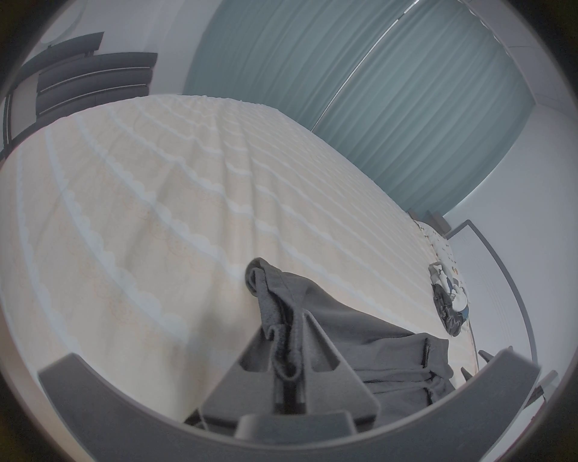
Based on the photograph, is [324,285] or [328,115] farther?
[328,115]

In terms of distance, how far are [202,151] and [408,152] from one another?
1.642 meters

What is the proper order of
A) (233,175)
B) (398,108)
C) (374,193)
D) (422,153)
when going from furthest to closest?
(422,153)
(398,108)
(374,193)
(233,175)

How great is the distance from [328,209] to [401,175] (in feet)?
4.763

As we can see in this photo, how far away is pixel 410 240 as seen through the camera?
0.660m

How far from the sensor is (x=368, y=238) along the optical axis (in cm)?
37.4

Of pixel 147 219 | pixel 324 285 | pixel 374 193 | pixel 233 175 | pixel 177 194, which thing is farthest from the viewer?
pixel 374 193

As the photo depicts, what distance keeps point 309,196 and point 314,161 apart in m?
0.272

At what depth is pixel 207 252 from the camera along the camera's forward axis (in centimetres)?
14.5

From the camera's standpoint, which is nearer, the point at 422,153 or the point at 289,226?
the point at 289,226

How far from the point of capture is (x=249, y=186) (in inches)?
9.41

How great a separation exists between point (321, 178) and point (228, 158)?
284mm

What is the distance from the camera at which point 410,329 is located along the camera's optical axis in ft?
0.811

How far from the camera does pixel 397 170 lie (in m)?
1.258

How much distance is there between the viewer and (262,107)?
31.75 inches

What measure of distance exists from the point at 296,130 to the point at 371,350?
3.125ft

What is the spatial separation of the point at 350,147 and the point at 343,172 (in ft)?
2.735

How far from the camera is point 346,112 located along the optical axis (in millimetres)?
1103

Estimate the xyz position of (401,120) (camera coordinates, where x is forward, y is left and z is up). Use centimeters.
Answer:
(98.0, -97.9, 96.1)

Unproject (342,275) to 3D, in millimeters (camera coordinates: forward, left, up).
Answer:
(237, -86, -71)

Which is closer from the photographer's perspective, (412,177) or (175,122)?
(175,122)

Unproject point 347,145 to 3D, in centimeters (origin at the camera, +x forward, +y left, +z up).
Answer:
(127.3, -54.0, 79.1)

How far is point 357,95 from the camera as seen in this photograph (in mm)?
984
